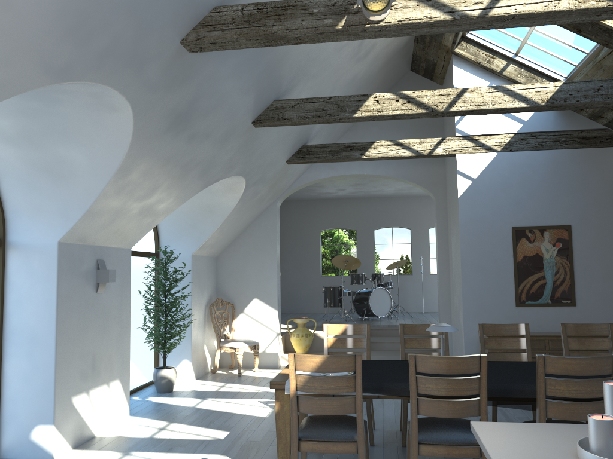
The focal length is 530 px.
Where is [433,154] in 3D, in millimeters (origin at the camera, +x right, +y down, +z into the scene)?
(1726, -1024, 7239)

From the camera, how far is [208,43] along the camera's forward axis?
144 inches

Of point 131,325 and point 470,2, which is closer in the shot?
point 470,2

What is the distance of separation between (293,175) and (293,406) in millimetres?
5414

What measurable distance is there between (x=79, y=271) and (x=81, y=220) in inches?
22.0

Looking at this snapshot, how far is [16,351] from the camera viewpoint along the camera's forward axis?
452cm

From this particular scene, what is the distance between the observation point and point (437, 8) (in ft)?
11.1

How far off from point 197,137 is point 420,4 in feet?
7.84

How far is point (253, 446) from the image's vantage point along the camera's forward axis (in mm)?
4654

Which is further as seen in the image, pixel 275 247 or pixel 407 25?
pixel 275 247

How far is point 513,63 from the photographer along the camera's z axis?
7.06 m

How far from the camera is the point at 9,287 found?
15.0 feet

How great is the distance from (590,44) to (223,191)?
476cm

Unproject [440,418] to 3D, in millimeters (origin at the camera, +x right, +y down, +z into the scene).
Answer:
(906, 1283, 3596)

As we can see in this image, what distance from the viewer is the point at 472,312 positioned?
6.98 m

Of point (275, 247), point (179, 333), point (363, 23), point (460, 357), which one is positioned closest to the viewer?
point (460, 357)

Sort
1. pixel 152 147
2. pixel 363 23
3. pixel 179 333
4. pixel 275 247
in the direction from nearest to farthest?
pixel 363 23 → pixel 152 147 → pixel 179 333 → pixel 275 247

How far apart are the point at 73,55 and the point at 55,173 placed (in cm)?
168

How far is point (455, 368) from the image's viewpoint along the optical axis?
3.17 meters

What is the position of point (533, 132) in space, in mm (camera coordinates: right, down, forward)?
(3021, -1297, 7079)

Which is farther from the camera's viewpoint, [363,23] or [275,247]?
[275,247]

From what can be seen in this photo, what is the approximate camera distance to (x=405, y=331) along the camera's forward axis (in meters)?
5.16

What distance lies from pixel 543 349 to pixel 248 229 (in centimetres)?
474
